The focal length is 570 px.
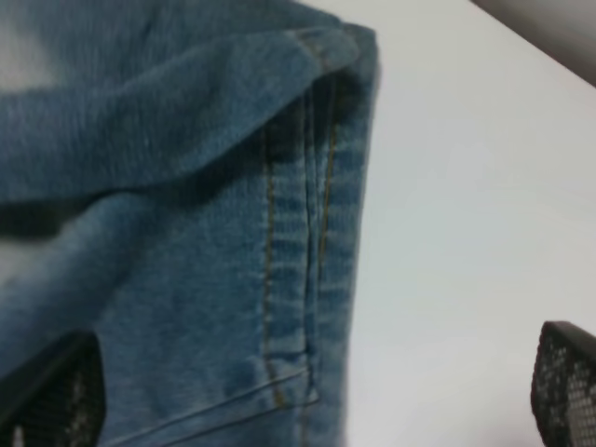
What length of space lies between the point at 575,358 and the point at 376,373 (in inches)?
5.88

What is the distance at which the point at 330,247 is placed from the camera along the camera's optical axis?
0.232 metres

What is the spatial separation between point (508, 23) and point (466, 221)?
104mm

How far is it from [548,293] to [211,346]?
0.159 m

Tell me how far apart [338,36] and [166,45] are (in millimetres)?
66

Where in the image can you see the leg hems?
(307,234)

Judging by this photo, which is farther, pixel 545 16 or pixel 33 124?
pixel 545 16

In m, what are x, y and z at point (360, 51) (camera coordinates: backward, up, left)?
(-0.240, 0.073, -0.025)

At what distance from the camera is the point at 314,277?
0.228 meters

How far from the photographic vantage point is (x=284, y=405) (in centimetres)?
22.0

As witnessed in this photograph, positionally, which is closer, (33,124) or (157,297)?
(33,124)

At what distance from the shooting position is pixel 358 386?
0.238 metres

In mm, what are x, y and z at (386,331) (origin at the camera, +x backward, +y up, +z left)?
(-243, -46, -37)

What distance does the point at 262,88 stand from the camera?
0.203m

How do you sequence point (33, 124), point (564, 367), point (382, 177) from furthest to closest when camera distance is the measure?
point (382, 177) > point (33, 124) > point (564, 367)

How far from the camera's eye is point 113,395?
0.652 feet

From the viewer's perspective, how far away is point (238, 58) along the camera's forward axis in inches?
8.05

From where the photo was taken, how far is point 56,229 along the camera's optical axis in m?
0.196
